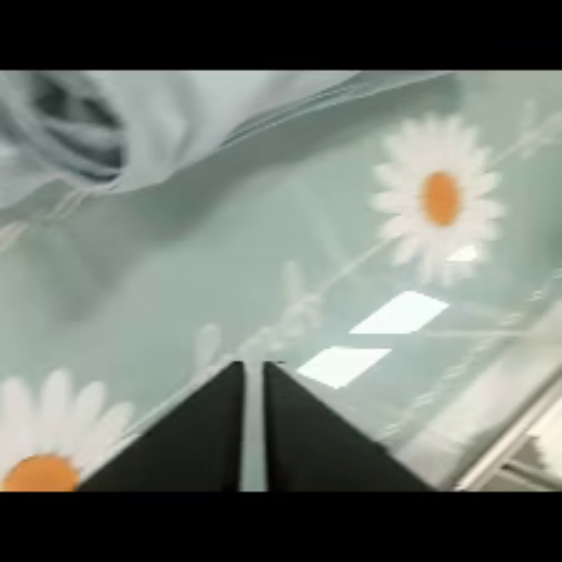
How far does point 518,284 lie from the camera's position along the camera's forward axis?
1.420 ft

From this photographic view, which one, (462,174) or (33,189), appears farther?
(462,174)

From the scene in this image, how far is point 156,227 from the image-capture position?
30.0 cm

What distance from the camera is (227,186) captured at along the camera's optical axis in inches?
12.47

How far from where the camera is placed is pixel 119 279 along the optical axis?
11.54 inches

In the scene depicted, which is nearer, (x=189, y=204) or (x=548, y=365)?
(x=189, y=204)

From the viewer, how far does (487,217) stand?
1.355 feet

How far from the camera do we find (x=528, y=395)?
1.473 ft

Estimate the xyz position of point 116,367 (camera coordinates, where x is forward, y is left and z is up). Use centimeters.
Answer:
(29.6, 7.1, -3.8)

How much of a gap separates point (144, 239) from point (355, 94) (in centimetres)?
15.3

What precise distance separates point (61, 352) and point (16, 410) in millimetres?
32

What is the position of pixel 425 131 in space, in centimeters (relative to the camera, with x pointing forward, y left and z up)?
(38.0, -10.3, 10.0)

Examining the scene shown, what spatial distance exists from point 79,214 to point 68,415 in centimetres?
9.5

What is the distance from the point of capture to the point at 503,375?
433 mm

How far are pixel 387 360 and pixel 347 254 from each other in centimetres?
7.4

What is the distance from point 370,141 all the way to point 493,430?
22.7 cm

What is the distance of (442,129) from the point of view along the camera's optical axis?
0.387m

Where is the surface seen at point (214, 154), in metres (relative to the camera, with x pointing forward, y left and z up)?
(0.312, 0.025, 0.071)

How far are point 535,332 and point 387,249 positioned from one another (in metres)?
0.157

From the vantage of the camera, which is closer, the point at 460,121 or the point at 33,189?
the point at 33,189

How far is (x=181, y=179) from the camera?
304 millimetres
